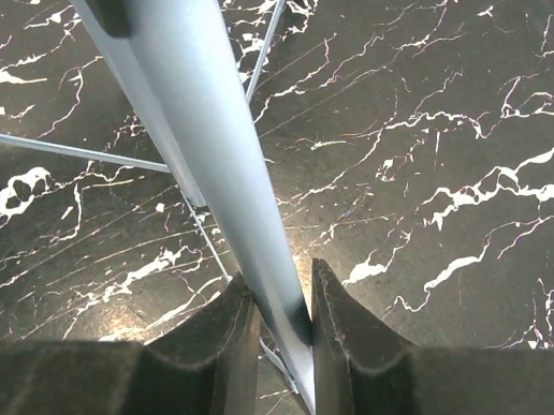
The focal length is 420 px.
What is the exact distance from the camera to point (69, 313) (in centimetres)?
28.9

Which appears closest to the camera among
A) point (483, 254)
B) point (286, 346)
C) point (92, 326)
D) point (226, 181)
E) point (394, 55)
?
point (226, 181)

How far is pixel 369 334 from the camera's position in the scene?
8.2 centimetres

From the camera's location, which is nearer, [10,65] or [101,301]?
[101,301]

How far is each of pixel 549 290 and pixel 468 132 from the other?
13.7 cm

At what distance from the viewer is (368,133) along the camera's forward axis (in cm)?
32.6

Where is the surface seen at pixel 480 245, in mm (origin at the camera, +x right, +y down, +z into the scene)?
(156, 29, 315)

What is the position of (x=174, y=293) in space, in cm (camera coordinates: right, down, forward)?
(-7.2, 6.0, 29.6)

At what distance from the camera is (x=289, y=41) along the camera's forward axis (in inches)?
13.21

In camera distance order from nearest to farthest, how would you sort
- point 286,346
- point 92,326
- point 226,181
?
point 226,181 → point 286,346 → point 92,326

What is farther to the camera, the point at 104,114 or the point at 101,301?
the point at 104,114

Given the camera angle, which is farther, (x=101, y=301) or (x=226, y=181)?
(x=101, y=301)

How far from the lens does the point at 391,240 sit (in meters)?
0.311

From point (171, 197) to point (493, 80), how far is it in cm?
27.5

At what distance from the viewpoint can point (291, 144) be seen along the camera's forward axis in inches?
12.61

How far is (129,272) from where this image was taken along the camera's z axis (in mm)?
297

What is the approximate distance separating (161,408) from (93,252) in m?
0.286

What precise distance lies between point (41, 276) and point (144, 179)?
0.315 feet

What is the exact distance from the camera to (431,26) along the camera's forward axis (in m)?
0.346

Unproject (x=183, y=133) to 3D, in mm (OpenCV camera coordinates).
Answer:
(-16, -12, 71)

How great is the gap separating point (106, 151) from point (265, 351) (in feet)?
0.602

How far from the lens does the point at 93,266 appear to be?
0.296m

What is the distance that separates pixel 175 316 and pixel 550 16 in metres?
0.395
